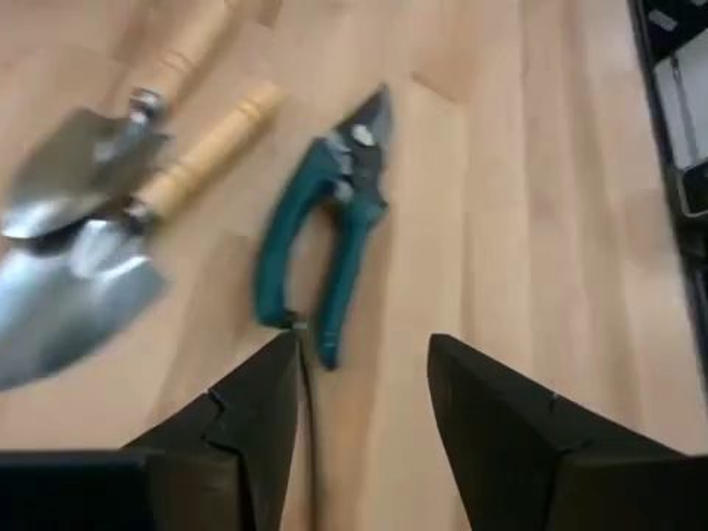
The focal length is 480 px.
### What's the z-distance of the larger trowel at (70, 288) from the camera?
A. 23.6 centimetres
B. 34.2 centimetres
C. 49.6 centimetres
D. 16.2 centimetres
D

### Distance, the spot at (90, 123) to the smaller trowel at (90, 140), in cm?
1.0 centimetres

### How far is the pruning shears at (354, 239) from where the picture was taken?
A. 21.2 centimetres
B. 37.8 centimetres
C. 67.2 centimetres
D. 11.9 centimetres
A

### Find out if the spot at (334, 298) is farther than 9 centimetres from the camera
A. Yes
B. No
A

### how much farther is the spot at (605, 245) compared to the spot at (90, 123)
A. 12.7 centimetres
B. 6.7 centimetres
A

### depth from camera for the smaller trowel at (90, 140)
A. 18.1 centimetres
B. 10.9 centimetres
A

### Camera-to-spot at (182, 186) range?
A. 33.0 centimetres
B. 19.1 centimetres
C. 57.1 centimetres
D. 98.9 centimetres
B

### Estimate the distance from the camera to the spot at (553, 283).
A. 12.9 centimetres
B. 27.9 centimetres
B

